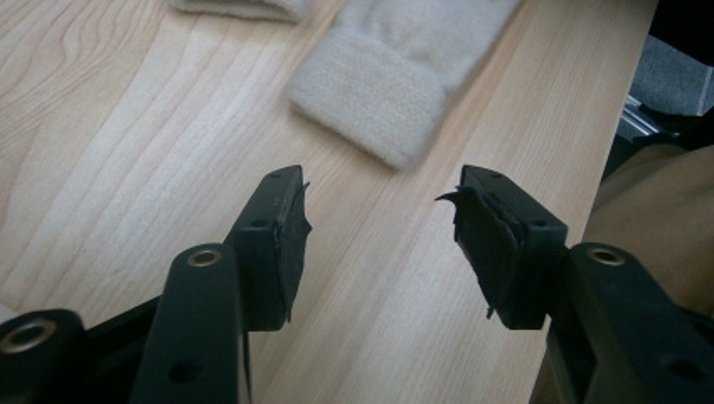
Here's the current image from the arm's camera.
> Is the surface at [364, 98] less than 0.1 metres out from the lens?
no
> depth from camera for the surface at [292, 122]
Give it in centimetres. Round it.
19 centimetres
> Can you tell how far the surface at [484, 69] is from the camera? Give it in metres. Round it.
0.23 metres
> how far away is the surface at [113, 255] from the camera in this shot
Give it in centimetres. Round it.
15 centimetres
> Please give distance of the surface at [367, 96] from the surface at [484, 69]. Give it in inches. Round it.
4 inches
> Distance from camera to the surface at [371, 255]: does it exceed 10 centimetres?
yes
